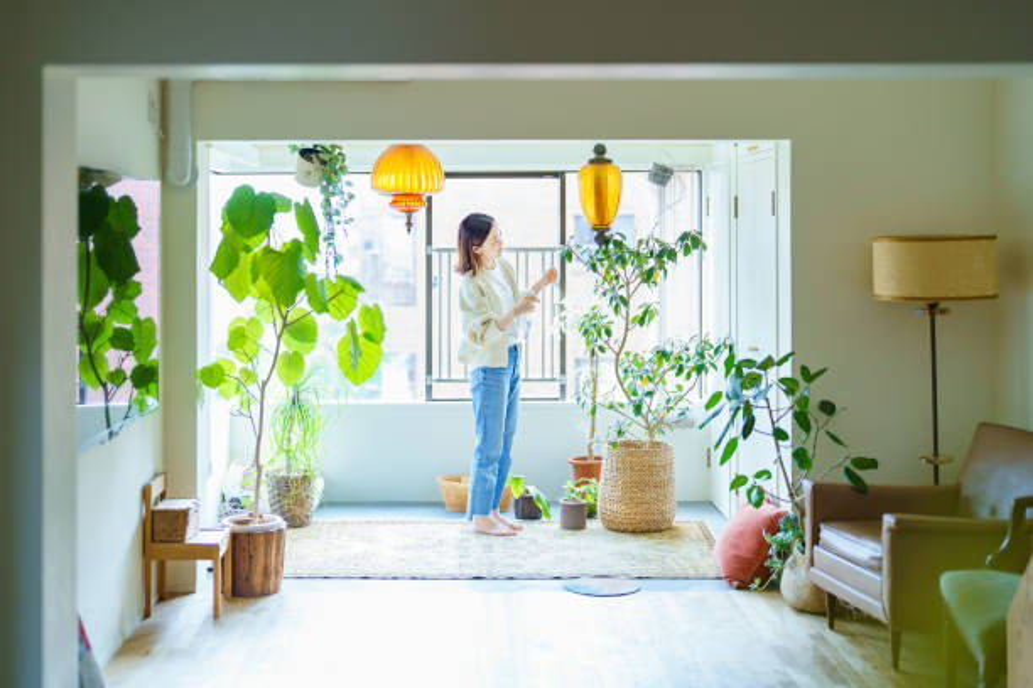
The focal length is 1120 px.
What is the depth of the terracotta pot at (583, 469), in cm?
617.6
